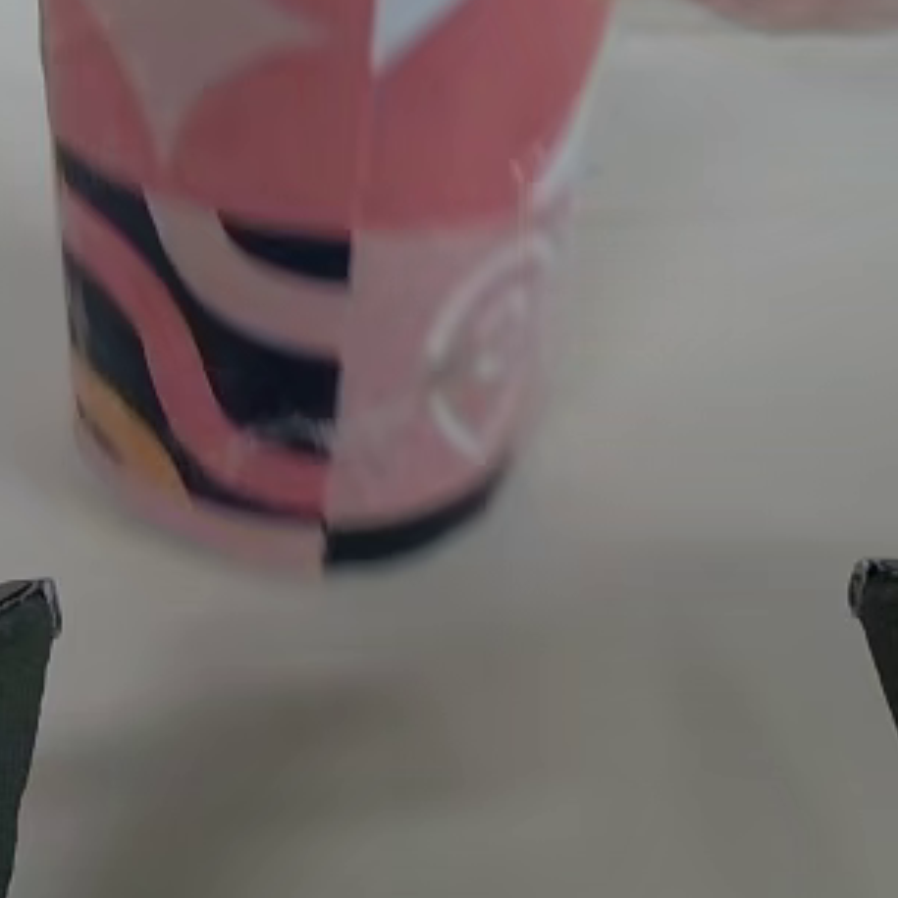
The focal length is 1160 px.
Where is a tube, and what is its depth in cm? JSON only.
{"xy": [319, 160], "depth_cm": 11.8}
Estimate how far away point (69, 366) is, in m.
0.163
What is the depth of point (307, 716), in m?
0.126
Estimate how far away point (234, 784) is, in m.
0.116
